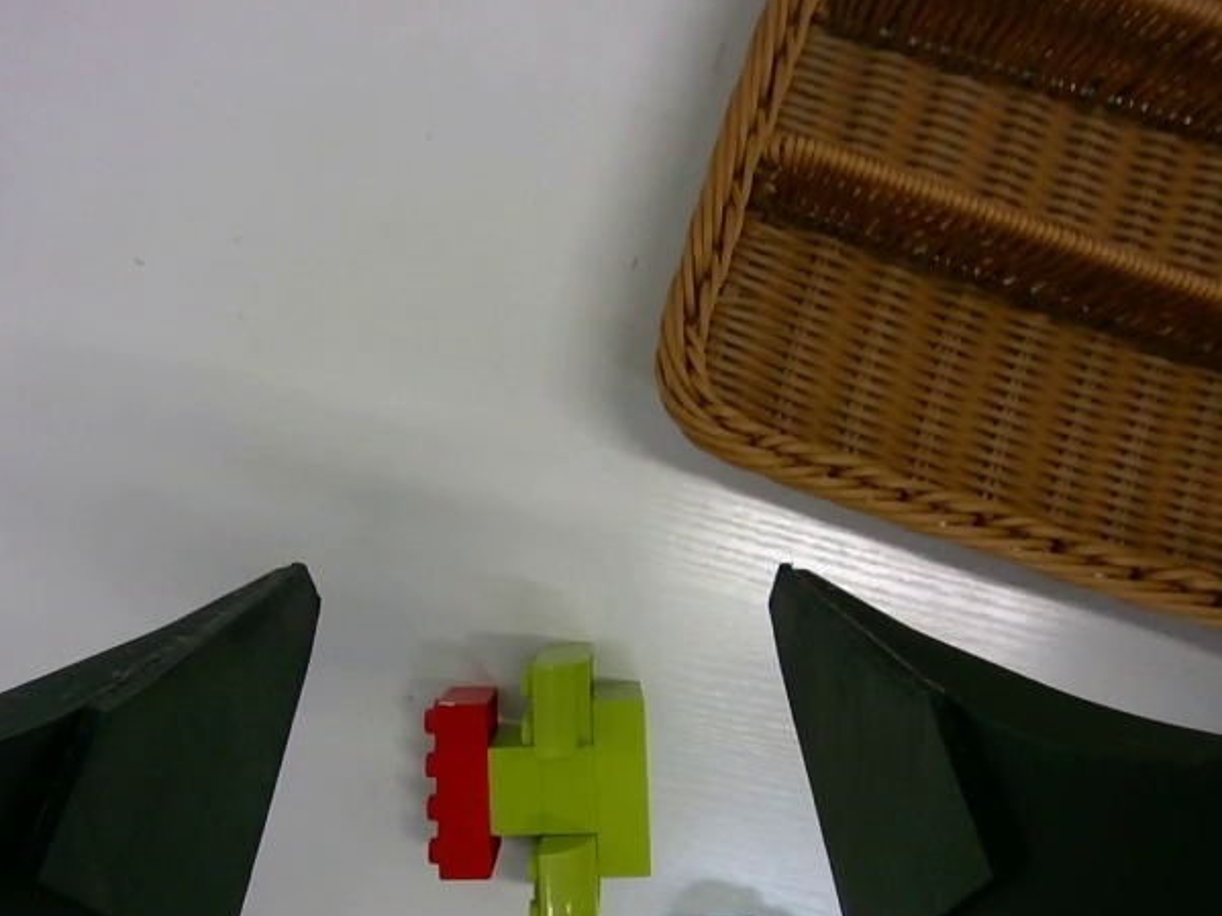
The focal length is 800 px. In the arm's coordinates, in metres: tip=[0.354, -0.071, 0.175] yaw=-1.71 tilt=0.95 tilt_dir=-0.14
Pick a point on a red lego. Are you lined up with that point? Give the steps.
Red lego: at (462, 717)
Spot straight below the gripper: (559, 565)
Gap right in the image: about -0.036 m
Gap up in the image: about -0.054 m
Image right, in the arm's axes = (cos(yaw), sin(yaw)) = (cos(-1.71), sin(-1.71)) = (-0.139, -0.990)
Image up, in the arm's axes = (-sin(yaw), cos(yaw)) = (0.990, -0.139)
Move = gap right * image right + gap up * image up = -0.036 * (-0.139, -0.990) + (-0.054) * (0.990, -0.139) = (-0.048, 0.043) m
Goal = tip + move = (0.354, -0.071) + (-0.048, 0.043) = (0.306, -0.028) m
Distance to move = sqrt((-0.048)^2 + 0.043^2) = 0.064 m
Lined up (within 0.02 m)? 0.064 >= 0.02, so no
